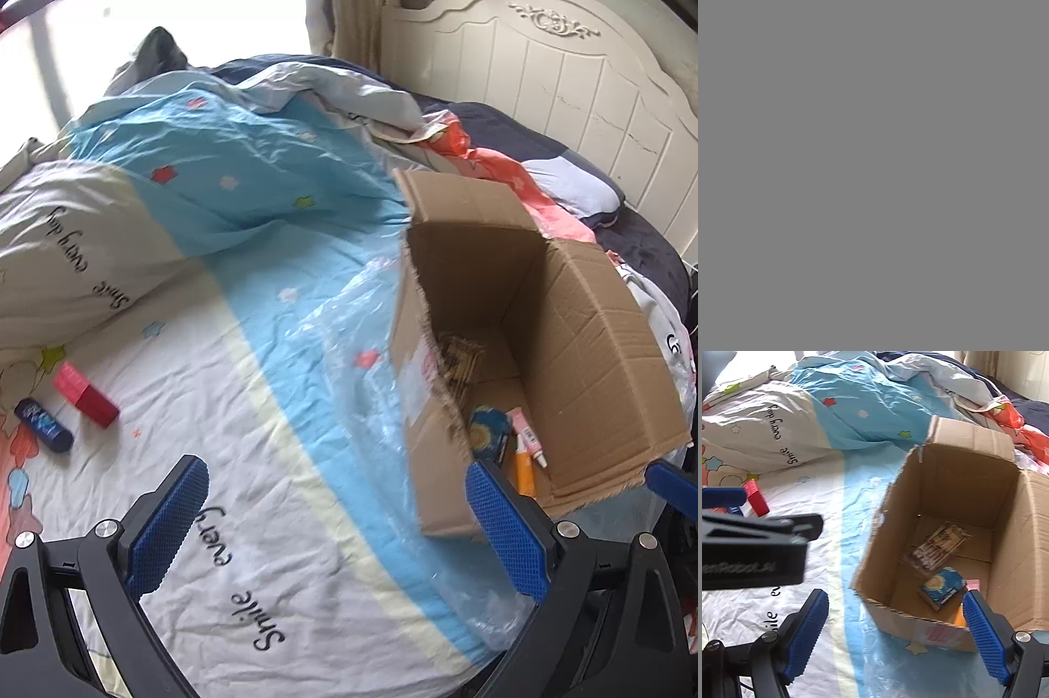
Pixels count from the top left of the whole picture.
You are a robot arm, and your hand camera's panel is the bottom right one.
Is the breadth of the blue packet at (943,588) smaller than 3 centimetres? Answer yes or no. No
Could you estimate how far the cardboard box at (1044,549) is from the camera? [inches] 7.3 inches
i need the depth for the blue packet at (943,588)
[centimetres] 30.4 centimetres
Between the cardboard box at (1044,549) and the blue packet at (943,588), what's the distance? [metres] 0.159 metres
